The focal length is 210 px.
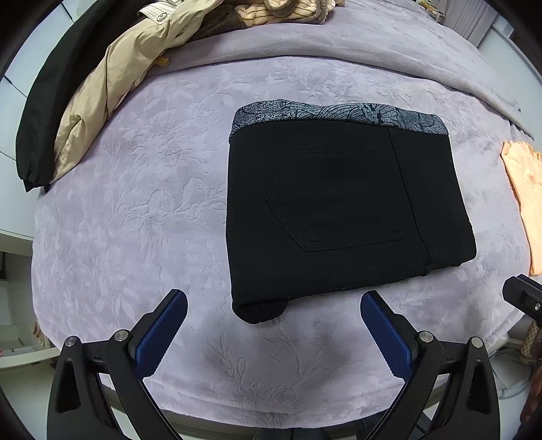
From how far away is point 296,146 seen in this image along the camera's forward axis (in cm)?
17.5

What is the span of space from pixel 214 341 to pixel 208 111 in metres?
0.29

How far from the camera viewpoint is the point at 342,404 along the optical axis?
165 mm

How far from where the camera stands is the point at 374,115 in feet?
0.58

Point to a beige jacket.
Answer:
(111, 98)

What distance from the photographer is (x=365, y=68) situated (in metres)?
0.26

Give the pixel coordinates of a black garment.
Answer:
[43,112]

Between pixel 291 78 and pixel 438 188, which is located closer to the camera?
pixel 438 188

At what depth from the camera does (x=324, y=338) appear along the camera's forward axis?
0.622 feet

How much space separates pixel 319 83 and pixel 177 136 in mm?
217

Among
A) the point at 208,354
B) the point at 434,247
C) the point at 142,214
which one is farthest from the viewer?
the point at 142,214

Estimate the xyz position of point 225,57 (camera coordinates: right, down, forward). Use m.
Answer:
(-0.081, -0.301, 0.262)

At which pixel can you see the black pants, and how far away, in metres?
(342, 209), 0.163 metres

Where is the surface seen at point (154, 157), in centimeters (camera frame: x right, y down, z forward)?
(-16.0, -10.0, 24.0)

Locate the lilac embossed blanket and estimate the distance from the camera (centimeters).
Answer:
(142, 217), 23.0 centimeters

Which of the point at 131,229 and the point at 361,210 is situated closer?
the point at 361,210

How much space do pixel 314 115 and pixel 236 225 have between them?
0.13 metres

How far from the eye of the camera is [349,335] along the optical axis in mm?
189

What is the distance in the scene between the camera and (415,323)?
18.6 centimetres

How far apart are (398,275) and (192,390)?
25.2cm

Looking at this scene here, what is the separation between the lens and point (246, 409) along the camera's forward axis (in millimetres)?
172
